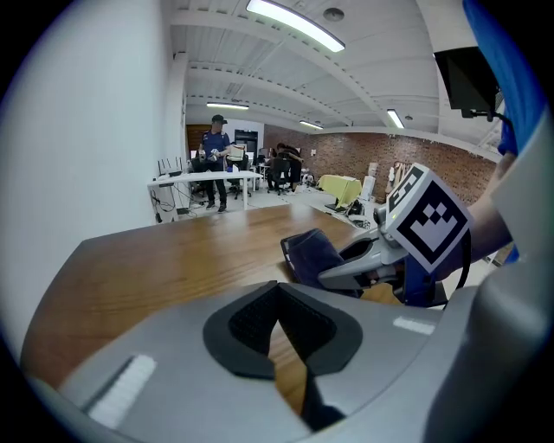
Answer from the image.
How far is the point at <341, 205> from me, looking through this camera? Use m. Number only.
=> 2.520
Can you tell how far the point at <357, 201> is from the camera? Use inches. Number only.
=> 95.3
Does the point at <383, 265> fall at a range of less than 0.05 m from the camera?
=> No
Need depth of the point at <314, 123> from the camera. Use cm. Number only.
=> 464.6
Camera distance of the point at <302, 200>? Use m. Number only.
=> 3.296
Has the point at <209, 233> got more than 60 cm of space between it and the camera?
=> No
